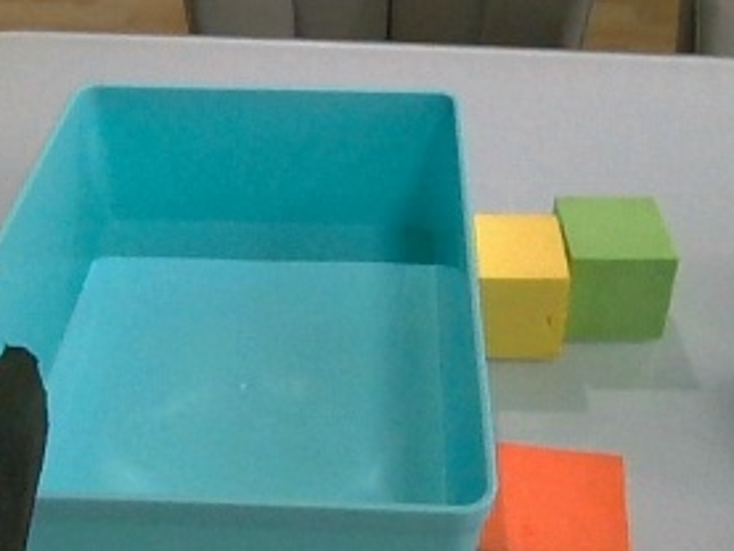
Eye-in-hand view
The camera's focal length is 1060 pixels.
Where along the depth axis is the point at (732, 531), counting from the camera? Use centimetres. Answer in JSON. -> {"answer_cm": 51.5}
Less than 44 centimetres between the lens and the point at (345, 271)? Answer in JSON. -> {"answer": false}
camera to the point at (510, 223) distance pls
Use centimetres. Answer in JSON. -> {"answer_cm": 60.3}
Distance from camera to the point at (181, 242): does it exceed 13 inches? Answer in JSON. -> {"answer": true}
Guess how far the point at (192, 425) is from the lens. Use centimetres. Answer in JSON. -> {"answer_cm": 55.9}
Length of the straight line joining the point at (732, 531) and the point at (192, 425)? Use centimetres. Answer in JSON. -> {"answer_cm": 27.2}
